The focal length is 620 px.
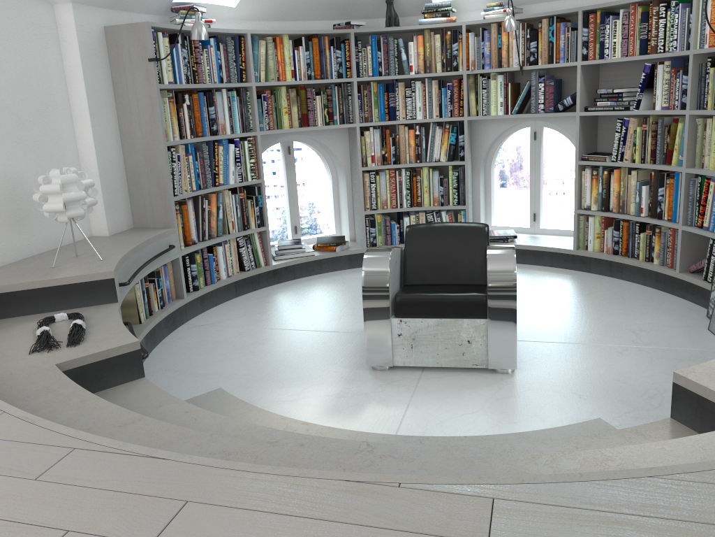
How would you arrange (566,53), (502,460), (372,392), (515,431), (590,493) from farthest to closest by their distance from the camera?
(566,53)
(372,392)
(515,431)
(502,460)
(590,493)

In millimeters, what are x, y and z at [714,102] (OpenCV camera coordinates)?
(2256, -930, 3910)

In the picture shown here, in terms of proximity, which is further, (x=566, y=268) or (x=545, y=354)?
(x=566, y=268)

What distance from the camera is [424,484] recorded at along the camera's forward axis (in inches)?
51.1

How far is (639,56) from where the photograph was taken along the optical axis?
436 cm

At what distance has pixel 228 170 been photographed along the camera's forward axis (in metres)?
4.82

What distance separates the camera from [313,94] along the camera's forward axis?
5.25 metres

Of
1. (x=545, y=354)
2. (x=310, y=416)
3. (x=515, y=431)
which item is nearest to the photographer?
(x=515, y=431)

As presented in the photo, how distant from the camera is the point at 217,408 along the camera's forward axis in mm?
2785

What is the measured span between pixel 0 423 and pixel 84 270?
1718 mm

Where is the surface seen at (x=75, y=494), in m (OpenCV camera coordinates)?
(-0.61, 0.53, 1.34)

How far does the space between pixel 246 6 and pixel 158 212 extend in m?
1.87

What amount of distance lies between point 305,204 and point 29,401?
2253 centimetres

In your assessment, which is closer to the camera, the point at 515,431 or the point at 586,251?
the point at 515,431

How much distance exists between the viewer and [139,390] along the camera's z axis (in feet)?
8.58

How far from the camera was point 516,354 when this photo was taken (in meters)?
3.28

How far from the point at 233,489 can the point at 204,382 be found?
2.24m

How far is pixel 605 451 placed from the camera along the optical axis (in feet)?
5.49

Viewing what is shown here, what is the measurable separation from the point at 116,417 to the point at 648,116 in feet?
14.2

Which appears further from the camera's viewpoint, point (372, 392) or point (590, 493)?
point (372, 392)

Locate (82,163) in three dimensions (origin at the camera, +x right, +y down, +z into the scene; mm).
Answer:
(-1813, -571, 4083)

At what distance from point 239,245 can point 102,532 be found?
3.85 m

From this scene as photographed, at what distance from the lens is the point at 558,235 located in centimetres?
564
